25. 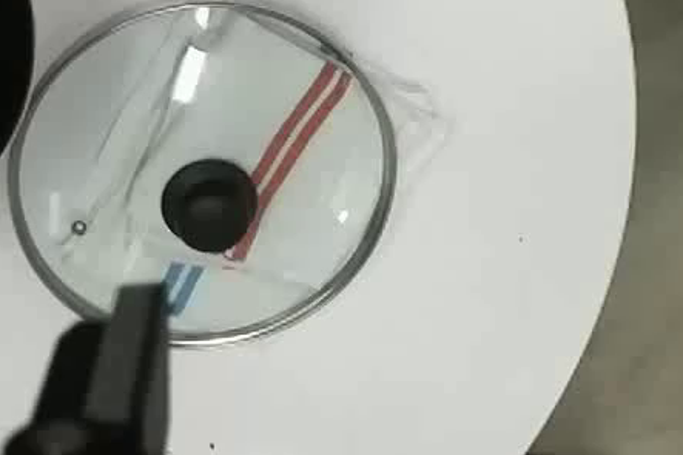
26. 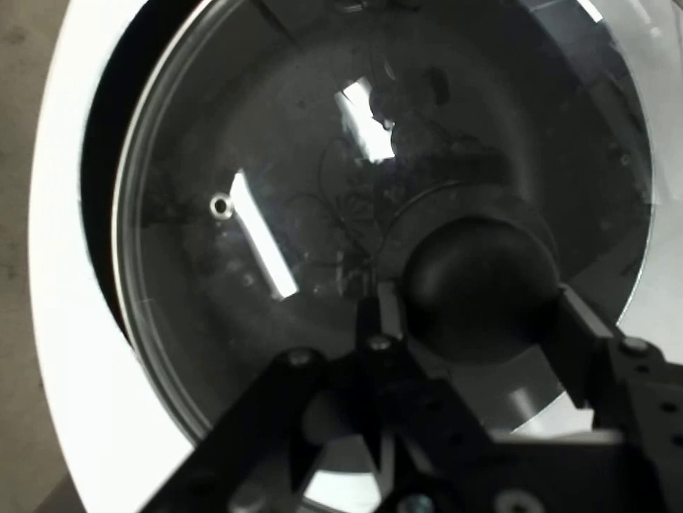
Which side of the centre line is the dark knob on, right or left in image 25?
Left
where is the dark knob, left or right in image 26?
Right
